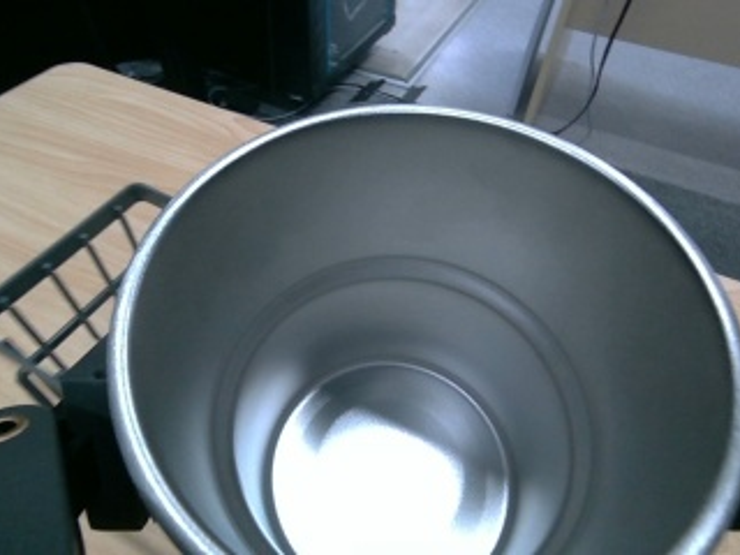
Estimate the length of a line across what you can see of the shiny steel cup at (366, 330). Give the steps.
Real size ≈ 7.4 cm
Endpoints: (114, 332), (736, 328)
Size in the image = sqrt((736 - 114)^2 + (332 - 328)^2) = 622 px
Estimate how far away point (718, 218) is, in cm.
136.8
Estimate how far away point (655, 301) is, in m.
0.070
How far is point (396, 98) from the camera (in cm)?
168.2
